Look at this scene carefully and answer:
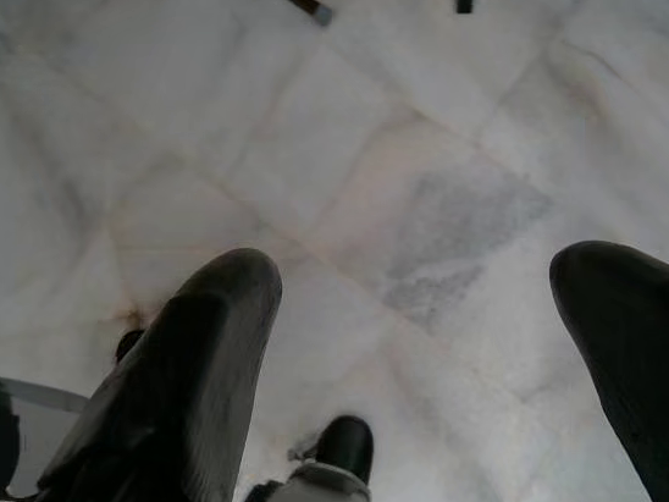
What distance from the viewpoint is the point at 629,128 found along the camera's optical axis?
26.07 inches

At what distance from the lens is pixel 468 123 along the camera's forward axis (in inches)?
26.87

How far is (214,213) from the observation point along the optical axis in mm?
697

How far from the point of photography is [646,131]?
659 millimetres

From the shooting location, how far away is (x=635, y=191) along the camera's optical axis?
650 millimetres

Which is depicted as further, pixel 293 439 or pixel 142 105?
pixel 142 105

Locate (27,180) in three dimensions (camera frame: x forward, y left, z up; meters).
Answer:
(0.786, 0.487, 0.112)

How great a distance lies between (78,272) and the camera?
0.71 meters

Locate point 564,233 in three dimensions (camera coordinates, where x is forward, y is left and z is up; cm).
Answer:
(65.1, -30.5, 2.2)

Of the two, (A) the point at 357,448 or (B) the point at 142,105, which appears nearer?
(A) the point at 357,448

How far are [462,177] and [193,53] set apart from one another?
1.519ft

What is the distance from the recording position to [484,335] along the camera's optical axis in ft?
2.10

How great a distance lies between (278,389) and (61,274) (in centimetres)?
35.8

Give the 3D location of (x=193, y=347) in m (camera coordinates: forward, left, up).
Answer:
(0.063, 0.018, -0.012)

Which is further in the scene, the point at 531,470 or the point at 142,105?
the point at 142,105

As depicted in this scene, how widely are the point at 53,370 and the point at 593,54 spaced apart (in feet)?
2.85

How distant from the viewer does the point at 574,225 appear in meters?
0.65

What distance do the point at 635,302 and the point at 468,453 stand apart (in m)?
0.61

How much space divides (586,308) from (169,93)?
0.79 metres

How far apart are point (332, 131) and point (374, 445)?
42.6cm

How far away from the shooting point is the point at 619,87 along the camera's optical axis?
671 millimetres
